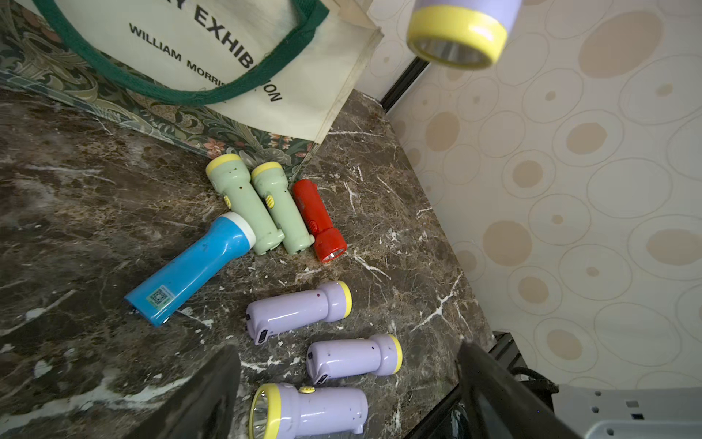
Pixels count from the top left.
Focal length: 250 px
- How big is the sideways gap from the hand to the whole blue flashlight seen at (227, 241), and which way? I need it in millimeters. A rough figure will do. Number only. Use signs: + is left.
= +125
- distance gripper fingertips→the red flashlight seen at (330, 244)? I need it in millimeters. A rough figure will do. Number only.
= 246
- What's the distance from the claw tips to the marble seen at (108, 198)? I need it in millimeters. A rough figure will do. Number only.
= 293
- From the tips of the fingers, how far is it to the lilac flashlight seen at (283, 313)? I need it in millimeters. A rough figure will do. Number only.
= 185
- Where along the depth axis is the whole blue flashlight seen at (227, 241), counting from the camera? I need it in millimeters. A rough figure will do. Number only.
= 256
